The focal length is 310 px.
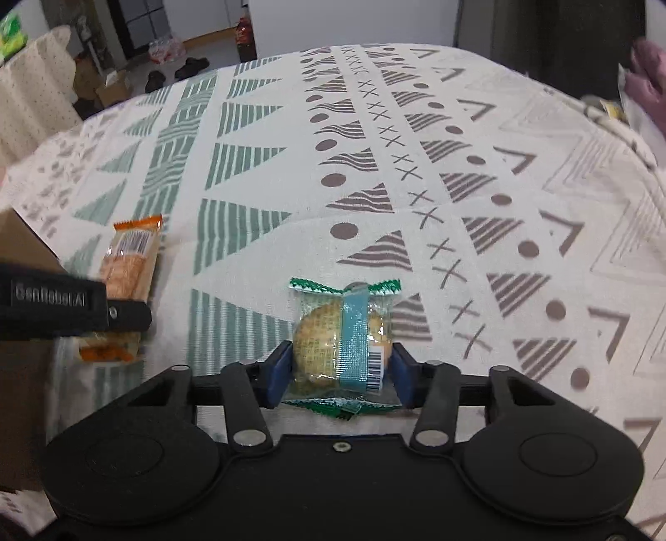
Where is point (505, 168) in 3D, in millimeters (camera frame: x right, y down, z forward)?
(140, -89, 228)

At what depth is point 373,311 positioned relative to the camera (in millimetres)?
139

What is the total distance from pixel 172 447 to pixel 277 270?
0.149 meters

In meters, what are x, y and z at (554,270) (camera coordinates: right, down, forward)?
(0.145, -0.002, 0.176)

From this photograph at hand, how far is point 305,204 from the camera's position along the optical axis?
22.0cm

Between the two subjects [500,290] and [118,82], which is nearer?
[500,290]

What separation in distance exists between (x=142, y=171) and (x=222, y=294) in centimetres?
20.4

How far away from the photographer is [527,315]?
6.41 inches

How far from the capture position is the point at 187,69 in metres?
1.361

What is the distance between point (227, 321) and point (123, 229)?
0.359ft

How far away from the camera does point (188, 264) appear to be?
198 millimetres

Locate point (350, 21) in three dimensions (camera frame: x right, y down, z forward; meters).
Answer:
(0.038, -1.087, 1.011)

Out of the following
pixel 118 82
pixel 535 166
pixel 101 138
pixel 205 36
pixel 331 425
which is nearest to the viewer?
pixel 331 425

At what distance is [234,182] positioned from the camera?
0.239 m

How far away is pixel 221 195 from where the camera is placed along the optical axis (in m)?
0.231

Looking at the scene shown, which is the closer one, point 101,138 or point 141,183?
point 141,183

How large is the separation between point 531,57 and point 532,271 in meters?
0.458

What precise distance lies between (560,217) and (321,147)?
20.8cm

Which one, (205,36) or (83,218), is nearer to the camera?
(83,218)

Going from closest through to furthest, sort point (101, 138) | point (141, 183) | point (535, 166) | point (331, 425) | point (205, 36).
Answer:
point (331, 425) < point (535, 166) < point (141, 183) < point (101, 138) < point (205, 36)

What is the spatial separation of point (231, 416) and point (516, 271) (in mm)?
185

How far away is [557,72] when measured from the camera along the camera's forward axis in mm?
329

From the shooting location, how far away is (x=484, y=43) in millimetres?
902
